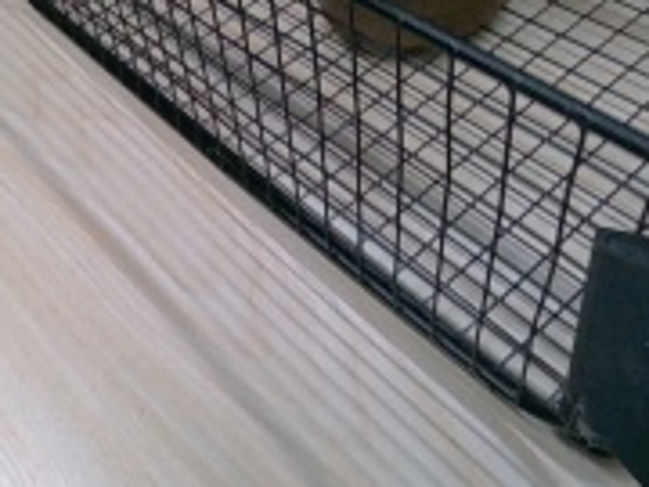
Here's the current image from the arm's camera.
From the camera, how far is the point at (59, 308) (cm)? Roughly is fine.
Approx. 24cm.
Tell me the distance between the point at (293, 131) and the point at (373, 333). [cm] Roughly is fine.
Approx. 8cm.
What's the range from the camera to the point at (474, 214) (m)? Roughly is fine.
Approx. 0.25m.
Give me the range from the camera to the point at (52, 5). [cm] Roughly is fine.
Approx. 33cm.
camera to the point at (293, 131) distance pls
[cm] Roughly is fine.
Approx. 28cm.
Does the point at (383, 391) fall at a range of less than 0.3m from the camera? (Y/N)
Y.
